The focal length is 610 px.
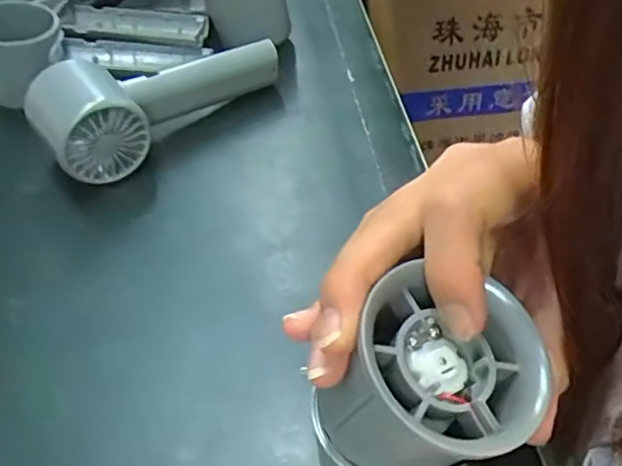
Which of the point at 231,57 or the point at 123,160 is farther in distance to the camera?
the point at 231,57

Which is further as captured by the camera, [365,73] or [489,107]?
[489,107]

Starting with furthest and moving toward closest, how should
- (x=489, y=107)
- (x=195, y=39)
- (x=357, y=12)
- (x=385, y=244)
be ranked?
1. (x=489, y=107)
2. (x=357, y=12)
3. (x=195, y=39)
4. (x=385, y=244)

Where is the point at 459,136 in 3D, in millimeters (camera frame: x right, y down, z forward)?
(159, -103, 656)

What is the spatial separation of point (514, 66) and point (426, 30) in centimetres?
9.8

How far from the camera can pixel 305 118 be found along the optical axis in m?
0.410

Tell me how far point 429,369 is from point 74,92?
0.266 metres

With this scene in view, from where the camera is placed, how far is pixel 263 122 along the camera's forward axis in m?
0.407

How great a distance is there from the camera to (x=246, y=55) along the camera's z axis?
402 mm

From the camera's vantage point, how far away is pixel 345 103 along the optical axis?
0.417 meters

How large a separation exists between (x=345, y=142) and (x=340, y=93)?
0.181 ft

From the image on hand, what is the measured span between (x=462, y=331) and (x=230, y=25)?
0.348 meters

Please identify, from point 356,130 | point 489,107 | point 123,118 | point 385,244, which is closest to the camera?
point 385,244

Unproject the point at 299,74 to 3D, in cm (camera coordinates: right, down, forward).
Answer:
(-0.8, -11.3, 43.7)

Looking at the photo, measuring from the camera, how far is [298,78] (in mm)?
434

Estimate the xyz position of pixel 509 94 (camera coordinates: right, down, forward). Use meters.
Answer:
(0.198, -0.138, 0.614)

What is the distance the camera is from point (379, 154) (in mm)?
376

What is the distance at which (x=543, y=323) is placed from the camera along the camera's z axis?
0.196m

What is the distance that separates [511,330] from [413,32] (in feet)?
1.408

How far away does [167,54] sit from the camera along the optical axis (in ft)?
1.428

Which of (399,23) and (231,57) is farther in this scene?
(399,23)

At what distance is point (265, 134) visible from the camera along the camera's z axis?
0.399 m

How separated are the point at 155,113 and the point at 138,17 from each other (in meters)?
0.122
